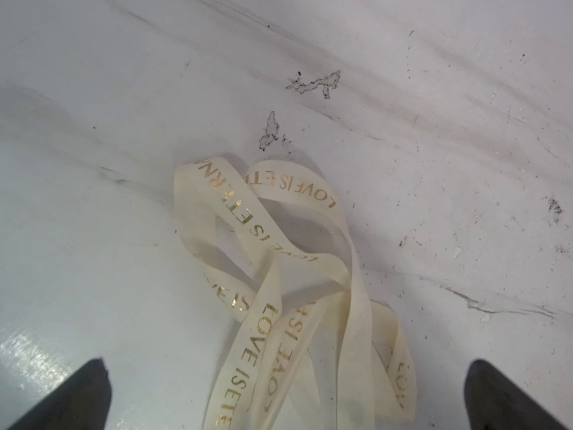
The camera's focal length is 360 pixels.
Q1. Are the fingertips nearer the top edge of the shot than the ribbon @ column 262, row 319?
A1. no

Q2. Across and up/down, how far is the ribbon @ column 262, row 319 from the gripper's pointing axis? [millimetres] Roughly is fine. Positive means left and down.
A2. 16, 90

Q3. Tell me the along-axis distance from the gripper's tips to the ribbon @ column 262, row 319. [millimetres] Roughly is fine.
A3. 106

